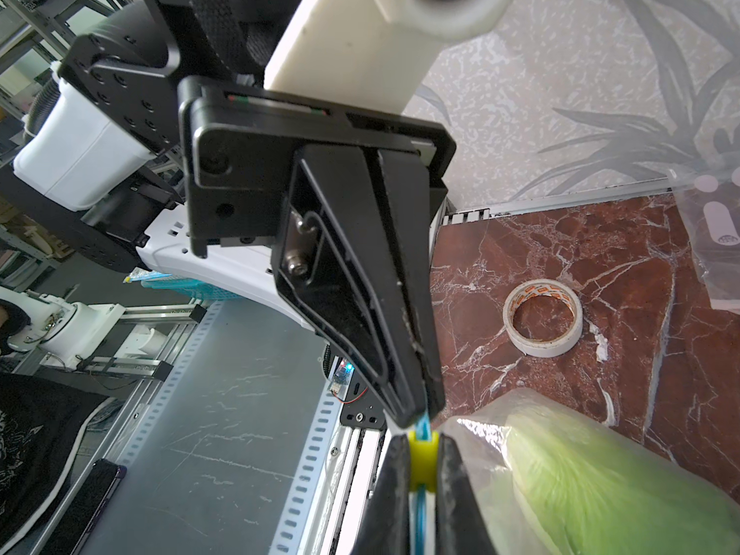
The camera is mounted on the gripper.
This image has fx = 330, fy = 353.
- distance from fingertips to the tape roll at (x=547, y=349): 13.2 in
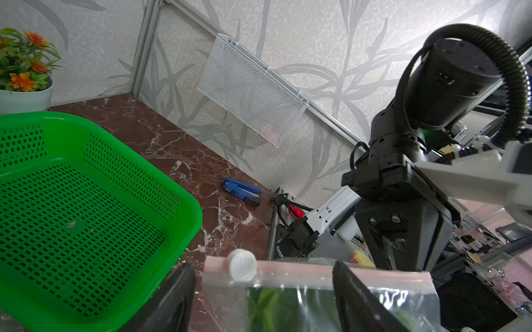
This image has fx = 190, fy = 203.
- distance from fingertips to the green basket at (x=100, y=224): 17.1 in
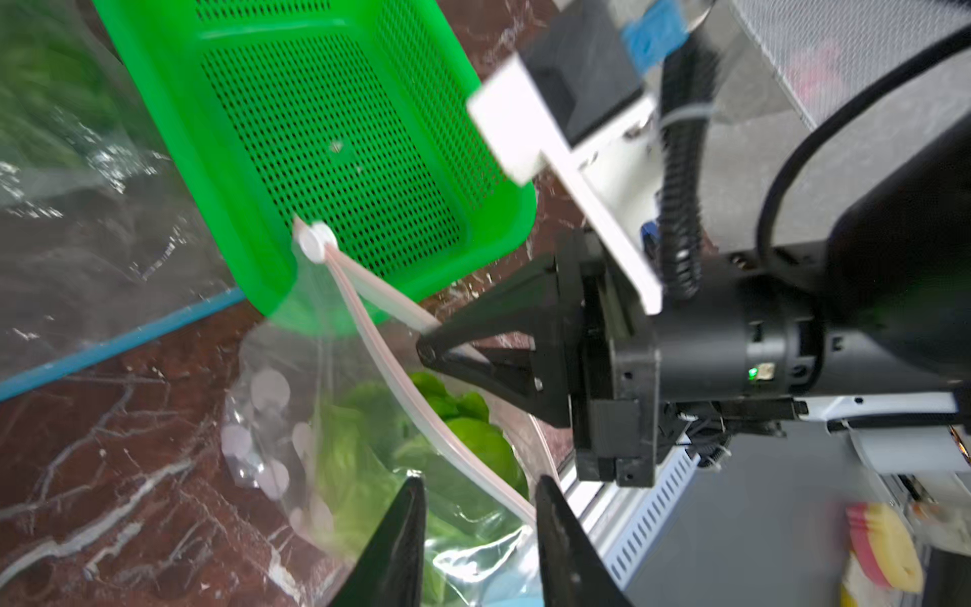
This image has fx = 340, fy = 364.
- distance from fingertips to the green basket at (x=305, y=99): 16.8 in
